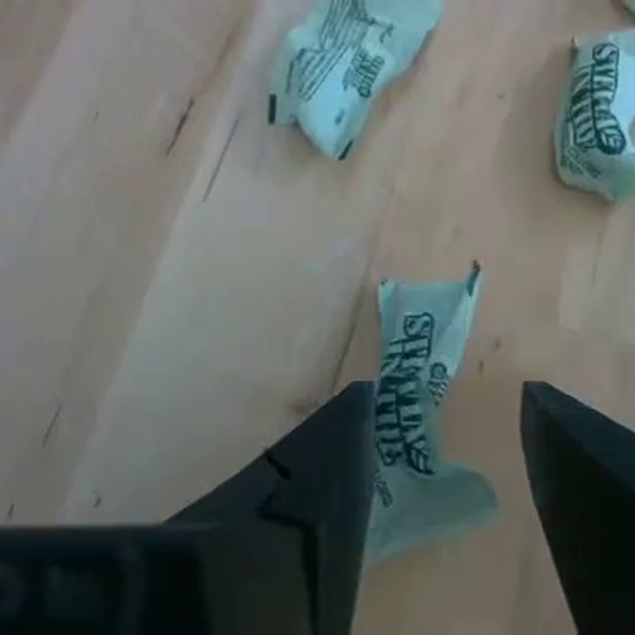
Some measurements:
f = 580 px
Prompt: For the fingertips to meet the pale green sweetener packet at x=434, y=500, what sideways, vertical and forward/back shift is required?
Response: 5 mm left, 18 mm down and 3 mm back to reach the pale green sweetener packet at x=434, y=500.

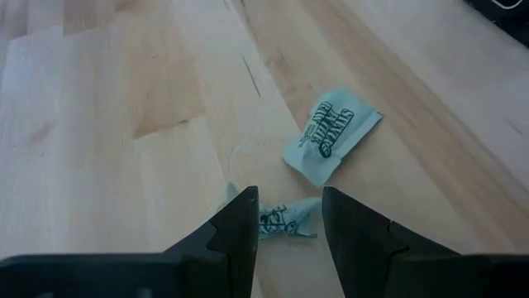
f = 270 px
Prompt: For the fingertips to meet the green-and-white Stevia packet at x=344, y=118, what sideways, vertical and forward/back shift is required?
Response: 29 mm right, 24 mm up and 38 mm forward to reach the green-and-white Stevia packet at x=344, y=118.

